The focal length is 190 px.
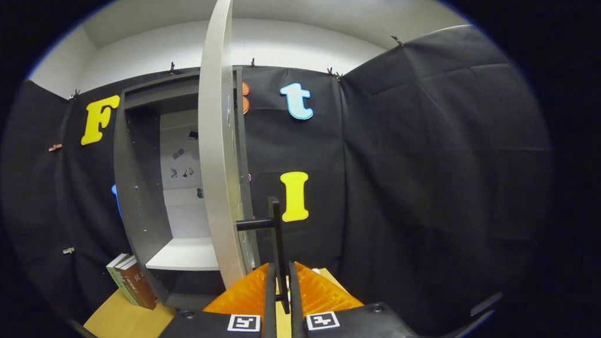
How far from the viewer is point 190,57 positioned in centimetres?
84.6

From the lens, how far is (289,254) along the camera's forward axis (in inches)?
40.32

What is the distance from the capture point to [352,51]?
130.8 centimetres

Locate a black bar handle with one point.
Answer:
(277, 230)

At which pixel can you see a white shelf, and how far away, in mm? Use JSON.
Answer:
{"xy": [183, 255], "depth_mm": 462}

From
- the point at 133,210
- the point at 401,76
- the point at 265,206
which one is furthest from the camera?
the point at 265,206

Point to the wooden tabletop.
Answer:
[128,322]

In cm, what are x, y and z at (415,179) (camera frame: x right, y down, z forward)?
(51.0, 4.0, 74.0)

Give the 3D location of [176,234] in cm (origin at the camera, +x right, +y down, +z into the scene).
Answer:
(-50.5, 30.0, 62.2)

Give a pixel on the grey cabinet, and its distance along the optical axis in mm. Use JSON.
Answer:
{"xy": [140, 200], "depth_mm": 427}

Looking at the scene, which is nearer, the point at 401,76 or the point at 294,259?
the point at 401,76

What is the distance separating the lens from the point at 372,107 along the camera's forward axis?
956mm

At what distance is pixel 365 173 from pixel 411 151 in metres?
0.354

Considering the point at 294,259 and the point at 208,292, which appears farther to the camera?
the point at 294,259

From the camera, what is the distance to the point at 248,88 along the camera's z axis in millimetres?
972

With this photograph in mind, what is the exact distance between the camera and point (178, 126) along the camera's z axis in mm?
644

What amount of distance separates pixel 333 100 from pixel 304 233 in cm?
96.0

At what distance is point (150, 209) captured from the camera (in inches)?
19.01

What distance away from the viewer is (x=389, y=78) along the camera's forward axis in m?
0.791

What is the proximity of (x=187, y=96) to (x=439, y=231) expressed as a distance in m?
1.051

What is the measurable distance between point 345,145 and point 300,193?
45.6cm
